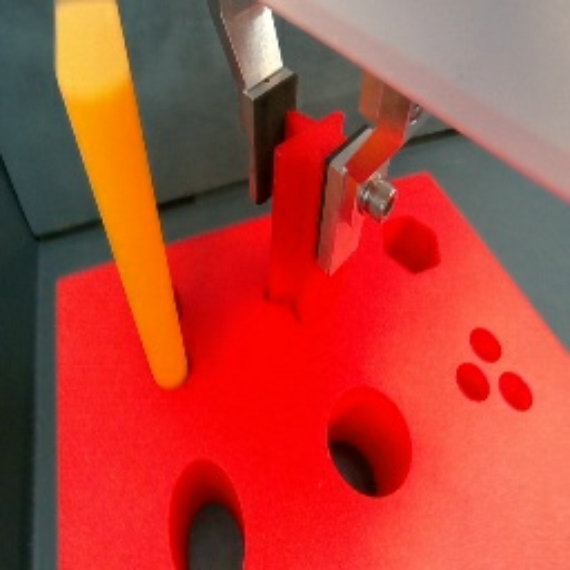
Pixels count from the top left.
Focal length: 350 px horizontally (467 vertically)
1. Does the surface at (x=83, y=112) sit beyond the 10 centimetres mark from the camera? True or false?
False.
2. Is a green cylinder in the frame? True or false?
False.
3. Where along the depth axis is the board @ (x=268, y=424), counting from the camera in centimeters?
14.7
